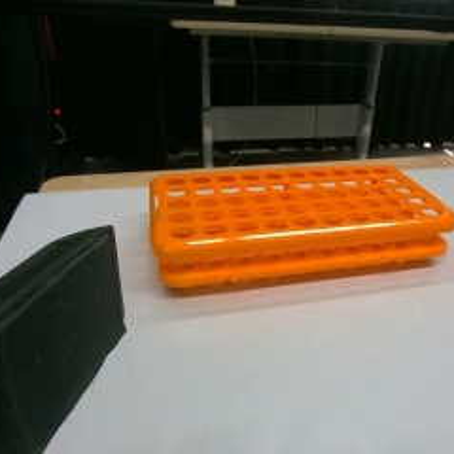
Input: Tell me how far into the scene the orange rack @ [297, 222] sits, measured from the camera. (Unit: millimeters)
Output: 319 millimeters
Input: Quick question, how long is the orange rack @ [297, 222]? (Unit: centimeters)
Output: 24.5 centimeters
